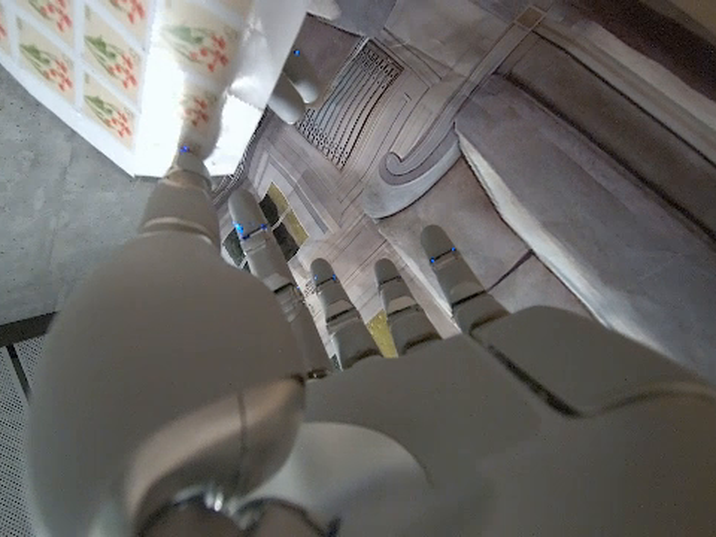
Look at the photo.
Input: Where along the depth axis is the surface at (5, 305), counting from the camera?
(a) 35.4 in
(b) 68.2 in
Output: (a) 35.4 in
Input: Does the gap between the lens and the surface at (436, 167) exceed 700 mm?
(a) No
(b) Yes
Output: (a) No
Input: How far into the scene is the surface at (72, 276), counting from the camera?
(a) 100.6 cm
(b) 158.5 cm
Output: (a) 100.6 cm
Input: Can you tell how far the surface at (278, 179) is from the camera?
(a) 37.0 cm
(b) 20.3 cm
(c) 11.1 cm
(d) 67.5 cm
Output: (d) 67.5 cm
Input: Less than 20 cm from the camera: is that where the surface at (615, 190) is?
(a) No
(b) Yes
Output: (a) No
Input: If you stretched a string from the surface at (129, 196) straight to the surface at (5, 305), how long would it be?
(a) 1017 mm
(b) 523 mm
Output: (b) 523 mm
